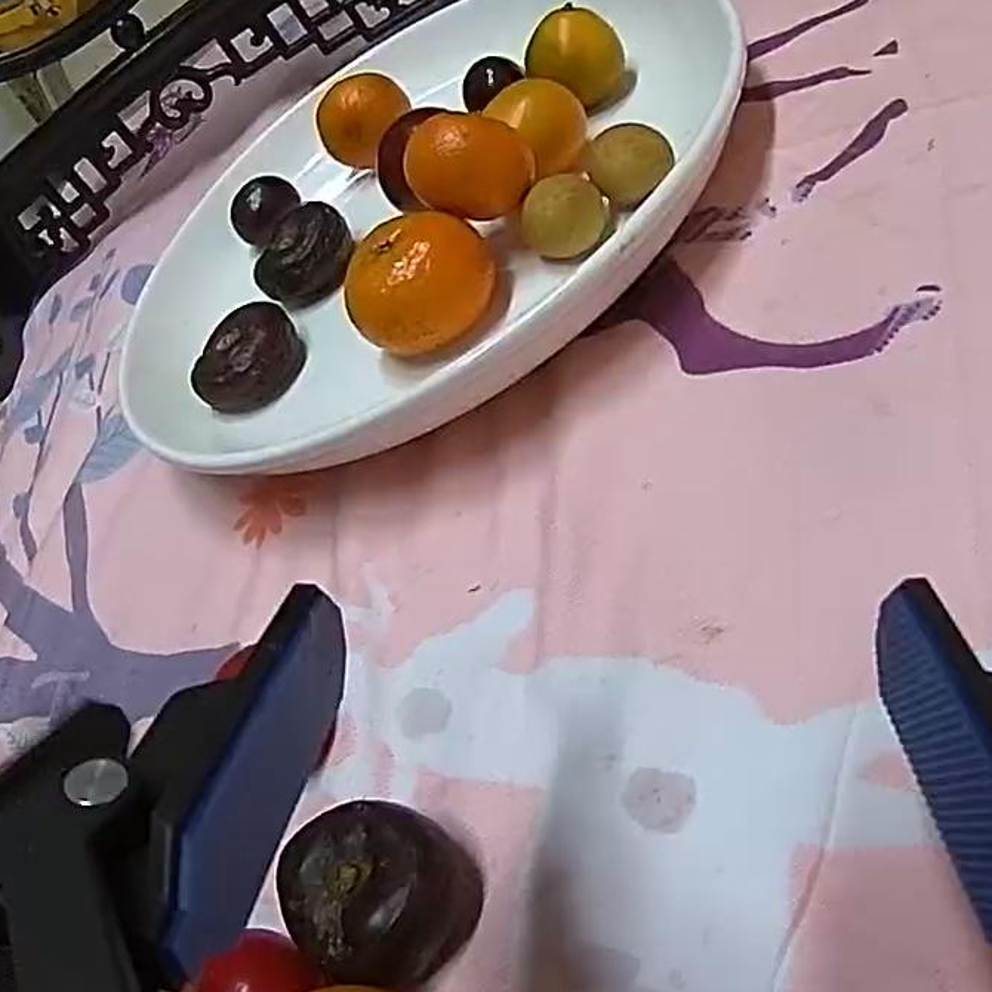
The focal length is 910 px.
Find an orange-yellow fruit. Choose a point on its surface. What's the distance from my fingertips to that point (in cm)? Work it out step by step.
Where the fingertips would meet: pixel (624, 612), depth ≈ 12.9 cm
Orange-yellow fruit: pixel (419, 286), depth ≈ 25.0 cm
Forward = object depth - fingertip depth = 25.0 - 12.9 = 12.1 cm
Right of the fingertips ≈ -5.6 cm
Down from the fingertips ≈ -5.7 cm
Total distance = √(forward² + right² + down²) = √(12.1² + (-5.6)² + (-5.7)²) = 14.5 cm
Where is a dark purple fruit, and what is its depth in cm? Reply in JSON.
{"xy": [378, 895], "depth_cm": 15.0}
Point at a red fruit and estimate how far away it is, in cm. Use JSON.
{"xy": [255, 974], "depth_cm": 14.3}
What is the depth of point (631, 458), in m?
0.22
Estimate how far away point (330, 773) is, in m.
0.20
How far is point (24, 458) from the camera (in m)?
0.38
